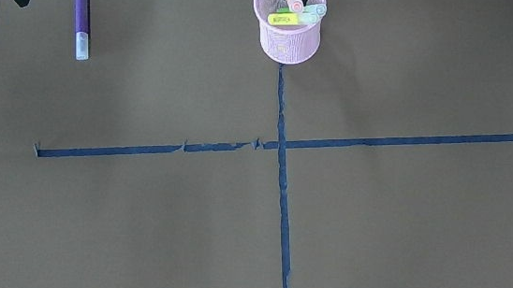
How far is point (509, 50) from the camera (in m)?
0.908
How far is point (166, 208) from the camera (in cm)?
79.3
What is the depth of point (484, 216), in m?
0.810
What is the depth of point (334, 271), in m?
0.776
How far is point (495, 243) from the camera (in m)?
0.793
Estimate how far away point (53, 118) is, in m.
0.840
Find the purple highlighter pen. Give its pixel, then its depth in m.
(82, 3), 0.895 m
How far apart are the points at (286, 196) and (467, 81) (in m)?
0.291
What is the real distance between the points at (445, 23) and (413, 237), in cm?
30.5
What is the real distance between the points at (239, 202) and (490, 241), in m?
0.314
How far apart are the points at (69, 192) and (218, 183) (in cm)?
18.4
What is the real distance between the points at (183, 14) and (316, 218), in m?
0.341
